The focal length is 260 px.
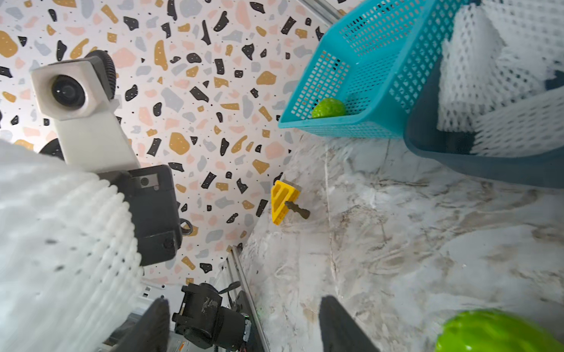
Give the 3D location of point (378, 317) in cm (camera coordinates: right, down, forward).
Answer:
(10.7, 15.1, 32.3)

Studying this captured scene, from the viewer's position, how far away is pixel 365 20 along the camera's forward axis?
21.21 inches

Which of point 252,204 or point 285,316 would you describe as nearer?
point 285,316

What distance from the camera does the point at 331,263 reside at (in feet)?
1.391

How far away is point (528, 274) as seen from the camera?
239mm

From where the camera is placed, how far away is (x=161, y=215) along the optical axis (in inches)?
7.27

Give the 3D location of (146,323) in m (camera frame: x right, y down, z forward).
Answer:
(-0.042, 0.042, 0.075)

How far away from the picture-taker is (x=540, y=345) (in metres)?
0.174

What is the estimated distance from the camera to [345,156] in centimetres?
52.6

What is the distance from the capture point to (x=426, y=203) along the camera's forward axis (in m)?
0.339

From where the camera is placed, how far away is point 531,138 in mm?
244

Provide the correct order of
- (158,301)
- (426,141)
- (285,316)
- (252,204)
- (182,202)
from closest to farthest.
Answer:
(158,301) → (426,141) → (285,316) → (182,202) → (252,204)

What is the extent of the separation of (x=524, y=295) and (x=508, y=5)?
0.795 ft

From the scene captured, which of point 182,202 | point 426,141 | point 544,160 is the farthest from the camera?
point 182,202

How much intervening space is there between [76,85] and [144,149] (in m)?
0.620

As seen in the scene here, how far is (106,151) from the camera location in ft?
0.544

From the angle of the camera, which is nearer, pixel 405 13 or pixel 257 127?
pixel 405 13

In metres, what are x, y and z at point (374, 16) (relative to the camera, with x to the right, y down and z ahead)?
(0.174, -0.290, 0.519)

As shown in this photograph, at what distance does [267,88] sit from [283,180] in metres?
0.270

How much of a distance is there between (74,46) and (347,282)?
824 millimetres

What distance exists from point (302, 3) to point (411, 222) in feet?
2.251

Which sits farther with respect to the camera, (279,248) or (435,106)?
(279,248)

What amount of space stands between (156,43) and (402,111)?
65.1 cm
